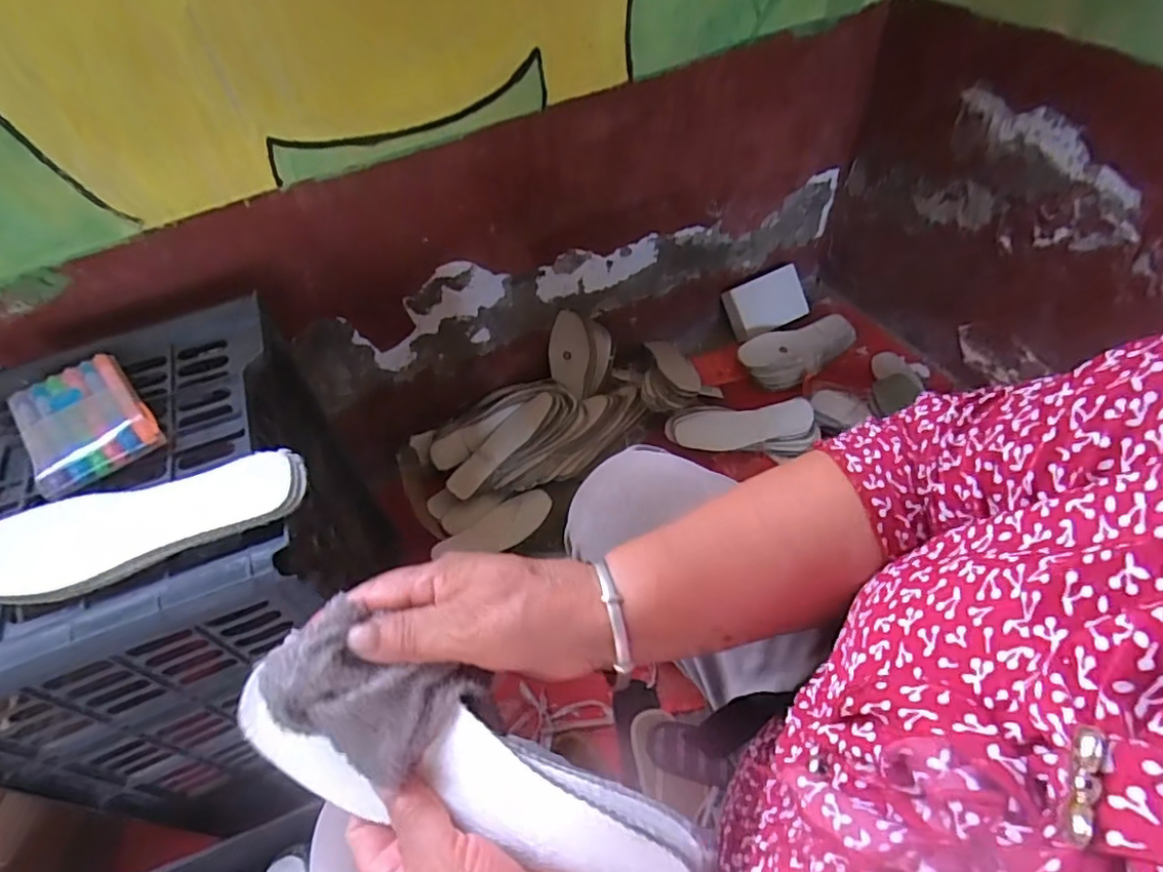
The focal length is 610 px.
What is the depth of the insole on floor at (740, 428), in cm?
100.8
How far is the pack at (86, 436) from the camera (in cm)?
50.9
